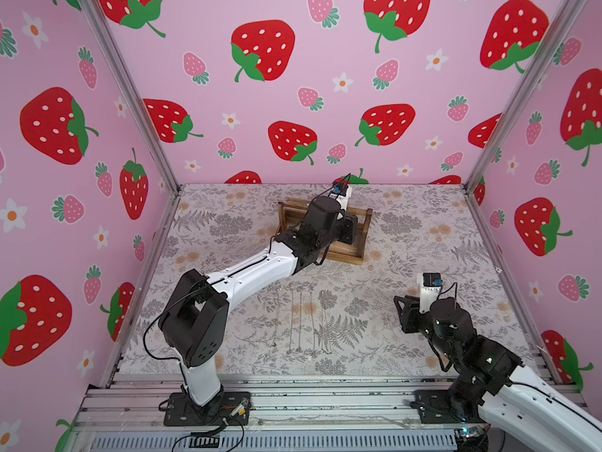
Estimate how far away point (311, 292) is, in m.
0.95
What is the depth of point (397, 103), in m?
1.02
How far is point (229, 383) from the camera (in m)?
0.82
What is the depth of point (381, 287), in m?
0.97
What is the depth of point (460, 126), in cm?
106.7
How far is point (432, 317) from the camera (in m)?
0.60
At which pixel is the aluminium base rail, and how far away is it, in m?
(291, 413), 0.754 m
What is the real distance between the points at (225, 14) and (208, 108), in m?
0.29
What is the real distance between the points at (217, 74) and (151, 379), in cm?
87.8
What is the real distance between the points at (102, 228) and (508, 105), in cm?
127.4
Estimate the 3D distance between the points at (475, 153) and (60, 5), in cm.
129.2
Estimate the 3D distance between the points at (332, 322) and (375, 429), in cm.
27.0
